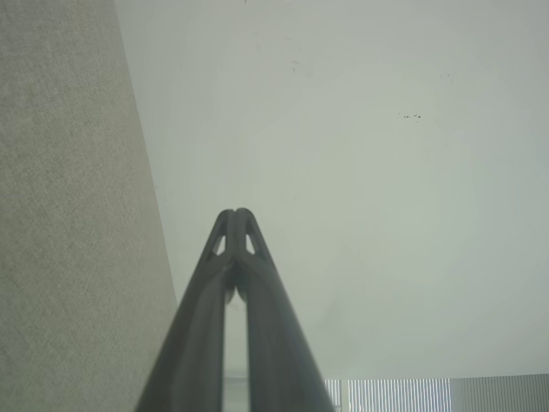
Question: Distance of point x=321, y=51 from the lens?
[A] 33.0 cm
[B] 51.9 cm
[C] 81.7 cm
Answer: B

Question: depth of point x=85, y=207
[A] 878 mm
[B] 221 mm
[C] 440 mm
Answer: B

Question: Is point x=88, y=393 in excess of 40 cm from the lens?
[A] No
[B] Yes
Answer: A

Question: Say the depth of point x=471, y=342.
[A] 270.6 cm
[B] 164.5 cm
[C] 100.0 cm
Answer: C

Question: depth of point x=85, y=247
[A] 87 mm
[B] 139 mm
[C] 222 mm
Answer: C

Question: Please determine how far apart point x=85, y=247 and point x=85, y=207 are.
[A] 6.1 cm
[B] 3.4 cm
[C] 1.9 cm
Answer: B

